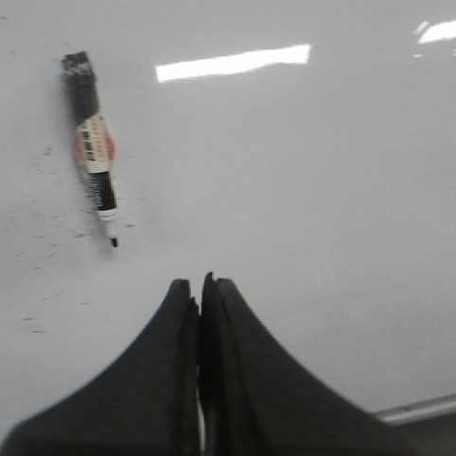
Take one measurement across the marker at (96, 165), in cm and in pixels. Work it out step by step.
Actual span: about 13.6 cm
Edges: (81, 53), (106, 234)
Span in pixels = sqrt((106 - 81)^2 + (234 - 53)^2) = 183 px
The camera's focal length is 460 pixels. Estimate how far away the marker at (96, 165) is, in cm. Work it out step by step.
Depth = focal length * actual span / span in pixels = 460 * 13.6 / 183 = 34.2 cm
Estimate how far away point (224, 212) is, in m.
0.377
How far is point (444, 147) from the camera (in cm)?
39.1
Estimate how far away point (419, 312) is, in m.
0.423
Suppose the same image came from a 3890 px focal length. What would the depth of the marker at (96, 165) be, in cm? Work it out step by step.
Depth = focal length * actual span / span in pixels = 3890 * 13.6 / 183 = 289.1 cm
